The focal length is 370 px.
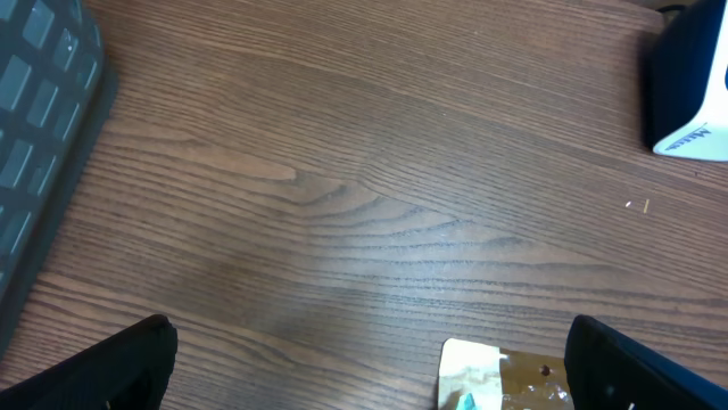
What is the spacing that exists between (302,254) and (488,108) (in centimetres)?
19.8

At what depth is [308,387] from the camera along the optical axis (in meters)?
0.26

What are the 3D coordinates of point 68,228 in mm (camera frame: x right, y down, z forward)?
(-215, 16, 265)

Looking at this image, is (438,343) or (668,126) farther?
(668,126)

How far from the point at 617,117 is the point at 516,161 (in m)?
0.11

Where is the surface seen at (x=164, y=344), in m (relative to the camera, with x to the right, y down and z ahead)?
(-0.049, 0.034, 0.089)

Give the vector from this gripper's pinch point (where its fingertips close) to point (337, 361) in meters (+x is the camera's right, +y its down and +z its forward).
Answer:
(-0.019, 0.078, 0.170)

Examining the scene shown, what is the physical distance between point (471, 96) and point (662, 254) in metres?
0.21

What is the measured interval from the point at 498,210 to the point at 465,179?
36mm

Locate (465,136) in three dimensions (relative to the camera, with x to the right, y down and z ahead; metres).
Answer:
(0.084, -0.058, 0.310)

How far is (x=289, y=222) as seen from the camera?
0.924ft

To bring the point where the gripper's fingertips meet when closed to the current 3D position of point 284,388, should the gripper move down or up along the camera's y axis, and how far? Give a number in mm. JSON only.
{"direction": "down", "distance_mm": 95}

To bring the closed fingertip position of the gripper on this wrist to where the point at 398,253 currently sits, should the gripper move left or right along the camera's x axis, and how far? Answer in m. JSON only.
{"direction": "right", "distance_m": 0.027}

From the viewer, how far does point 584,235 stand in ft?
0.99

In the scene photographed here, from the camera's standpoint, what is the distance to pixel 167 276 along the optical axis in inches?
10.45

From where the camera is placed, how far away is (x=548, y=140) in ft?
1.04

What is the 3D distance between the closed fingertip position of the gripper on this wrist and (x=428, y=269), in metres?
0.20

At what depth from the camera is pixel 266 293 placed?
27.0cm

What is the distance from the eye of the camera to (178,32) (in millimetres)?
303

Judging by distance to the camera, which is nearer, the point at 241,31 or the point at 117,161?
the point at 117,161

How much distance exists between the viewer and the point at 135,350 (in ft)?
0.26

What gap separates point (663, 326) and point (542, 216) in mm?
130

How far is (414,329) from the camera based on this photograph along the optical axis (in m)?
0.28

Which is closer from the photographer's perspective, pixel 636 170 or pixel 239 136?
pixel 239 136

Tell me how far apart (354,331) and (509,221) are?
15.0cm
